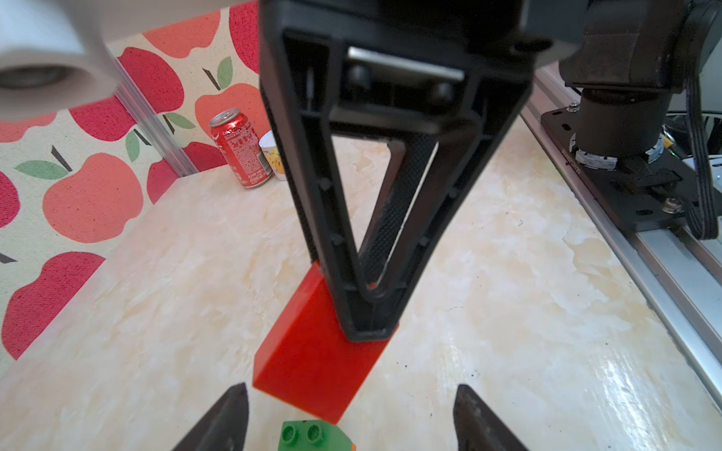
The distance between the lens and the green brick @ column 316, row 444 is 15.8 cm.
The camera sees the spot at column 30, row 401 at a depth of 32.7 cm.
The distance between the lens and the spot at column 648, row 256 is 23.6 cm.
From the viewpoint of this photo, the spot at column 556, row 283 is 24.0 cm away.
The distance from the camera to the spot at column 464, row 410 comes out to 8.7 cm.
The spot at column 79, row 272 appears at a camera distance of 51.3 cm.
